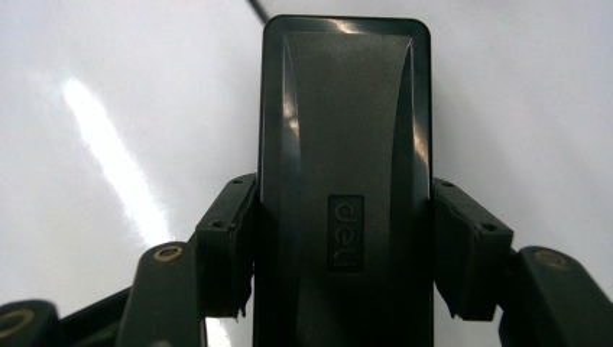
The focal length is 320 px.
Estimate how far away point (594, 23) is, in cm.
13.5
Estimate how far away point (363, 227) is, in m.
0.076
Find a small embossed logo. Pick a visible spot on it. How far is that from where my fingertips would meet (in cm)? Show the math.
Where the fingertips would meet: at (330, 191), depth ≈ 11.2 cm
Small embossed logo: at (346, 206), depth ≈ 7.6 cm
Forward = object depth - fingertip depth = 7.6 - 11.2 = -3.6 cm
Right of the fingertips ≈ 0.1 cm
Down from the fingertips ≈ 0.1 cm
Straight-line distance = √(forward² + right² + down²) = √((-3.6)² + 0.1² + 0.1²) = 3.6 cm
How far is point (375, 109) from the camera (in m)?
0.078
